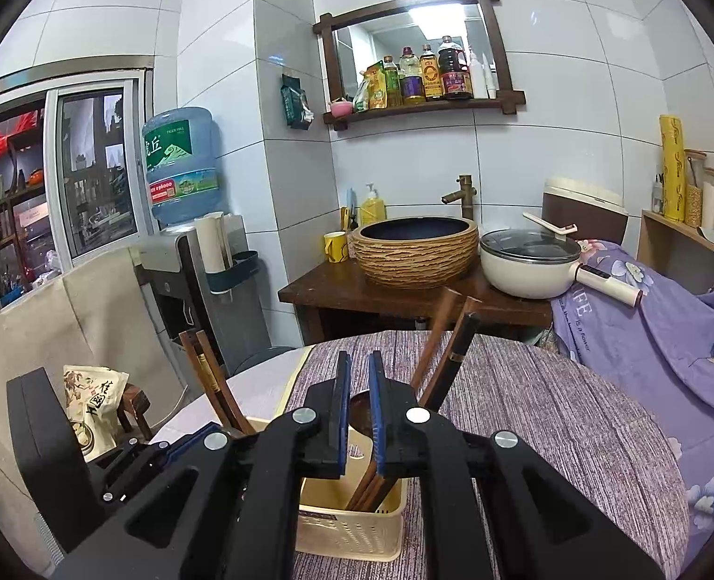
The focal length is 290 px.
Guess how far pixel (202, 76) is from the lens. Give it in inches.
Roughly 30.0 in.
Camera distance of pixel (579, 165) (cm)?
Looks like 72.5 cm.
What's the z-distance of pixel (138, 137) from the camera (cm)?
77.7 cm from the camera.
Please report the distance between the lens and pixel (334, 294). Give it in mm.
About 824 mm.
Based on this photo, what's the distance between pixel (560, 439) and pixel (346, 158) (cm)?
Roughly 115.8 cm in a straight line.
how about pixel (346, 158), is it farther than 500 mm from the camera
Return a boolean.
true
